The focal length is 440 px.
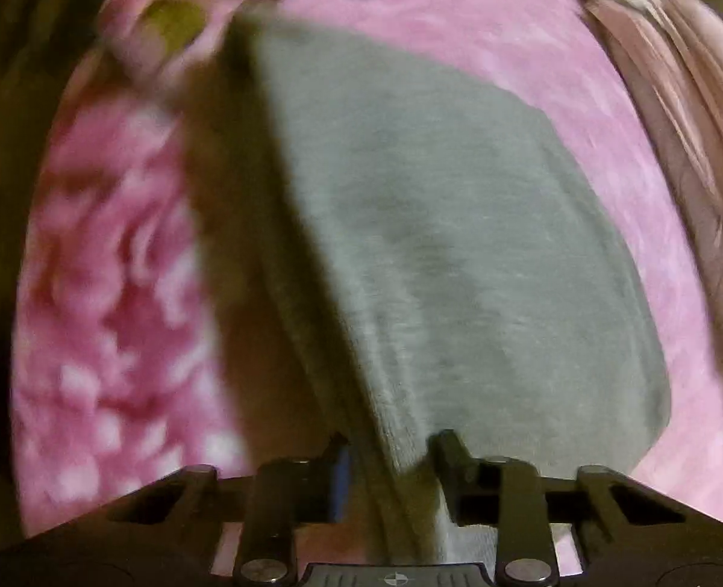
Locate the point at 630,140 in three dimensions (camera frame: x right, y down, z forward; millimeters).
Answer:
(387, -236, 547)

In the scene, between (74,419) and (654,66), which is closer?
(74,419)

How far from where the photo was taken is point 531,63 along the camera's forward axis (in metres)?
0.446

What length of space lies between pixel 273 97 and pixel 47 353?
4.95 inches

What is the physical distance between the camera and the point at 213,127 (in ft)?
0.653

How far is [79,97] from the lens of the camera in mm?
167

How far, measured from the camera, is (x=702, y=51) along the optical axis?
0.482 metres

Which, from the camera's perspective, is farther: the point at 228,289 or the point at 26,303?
the point at 228,289

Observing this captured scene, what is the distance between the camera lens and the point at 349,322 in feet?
0.455

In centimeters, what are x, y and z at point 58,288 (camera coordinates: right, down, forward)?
(-11.5, -0.5, 14.2)

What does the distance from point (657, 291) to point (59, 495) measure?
54.1 cm

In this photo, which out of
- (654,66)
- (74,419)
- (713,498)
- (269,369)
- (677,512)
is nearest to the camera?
(677,512)

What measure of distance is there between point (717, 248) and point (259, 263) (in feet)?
2.118

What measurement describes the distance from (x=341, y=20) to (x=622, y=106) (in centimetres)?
52.8

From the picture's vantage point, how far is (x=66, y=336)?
0.453 ft

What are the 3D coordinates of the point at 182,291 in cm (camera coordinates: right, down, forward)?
(-7.1, -0.2, 16.7)

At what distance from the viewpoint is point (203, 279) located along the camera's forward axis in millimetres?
173

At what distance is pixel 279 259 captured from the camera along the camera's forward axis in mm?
154

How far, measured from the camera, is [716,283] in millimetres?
505

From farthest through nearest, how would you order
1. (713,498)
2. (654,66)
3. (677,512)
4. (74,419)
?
(654,66) > (713,498) > (74,419) > (677,512)

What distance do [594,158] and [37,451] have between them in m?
0.536

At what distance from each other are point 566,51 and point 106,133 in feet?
2.060

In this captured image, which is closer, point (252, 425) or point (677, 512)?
point (677, 512)
